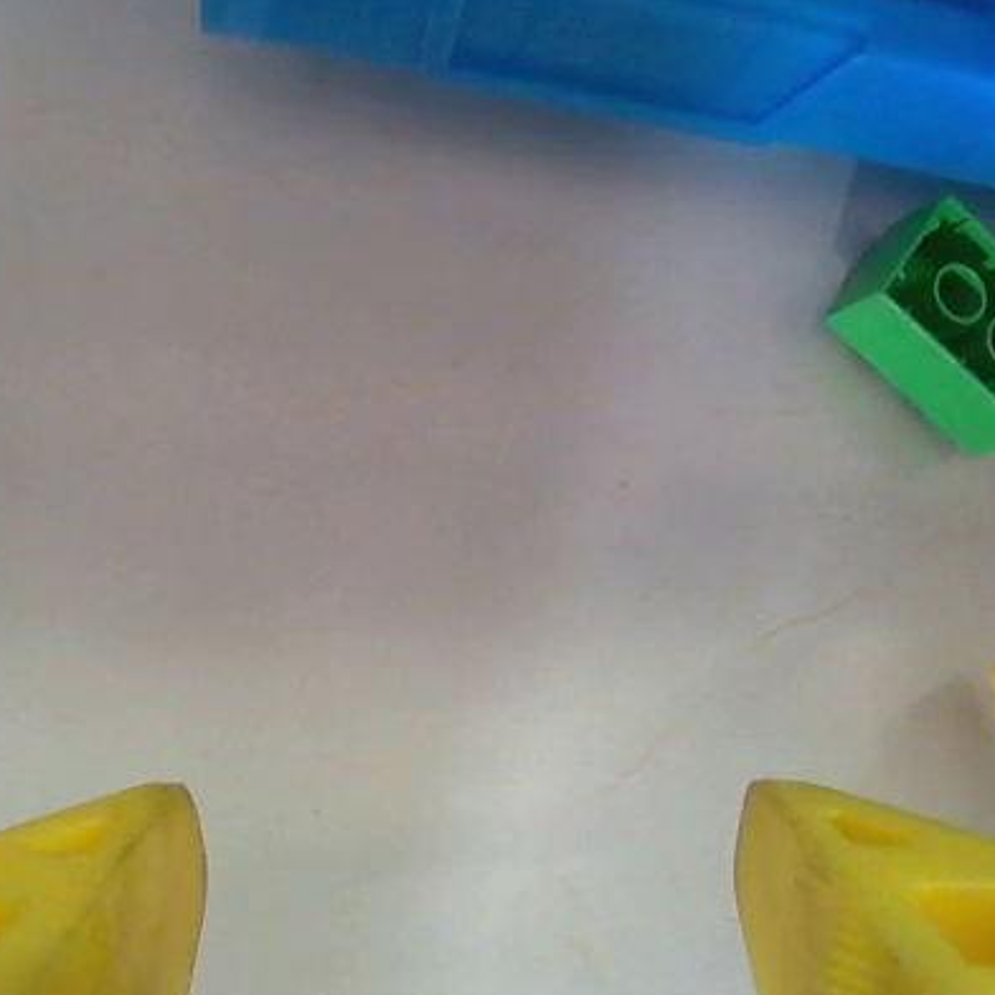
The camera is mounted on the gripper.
The lateral move that lines the hand up with the green lego at pixel x=960, y=323 is 10.4 cm right.
The up/down move of the end effector in its own frame that lines it up with the green lego at pixel x=960, y=323 is 0.8 cm up.
The approach-axis offset between the TCP and the green lego at pixel x=960, y=323 is 13.3 cm.
